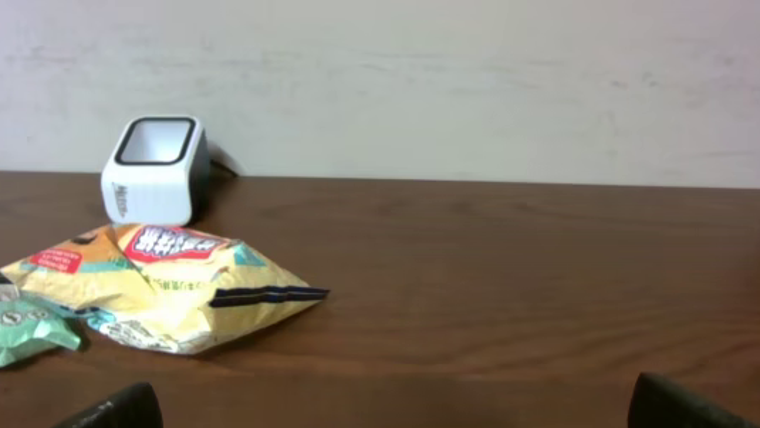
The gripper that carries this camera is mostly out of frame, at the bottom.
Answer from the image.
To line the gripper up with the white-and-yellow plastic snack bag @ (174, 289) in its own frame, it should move 15.2 centimetres to the left and 8.7 centimetres down.
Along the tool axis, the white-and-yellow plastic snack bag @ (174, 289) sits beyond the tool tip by 21.4 centimetres.
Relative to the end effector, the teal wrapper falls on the left.
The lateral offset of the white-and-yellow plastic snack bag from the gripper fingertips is 15.2 centimetres to the left.
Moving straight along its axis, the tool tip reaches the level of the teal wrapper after 18.9 centimetres.
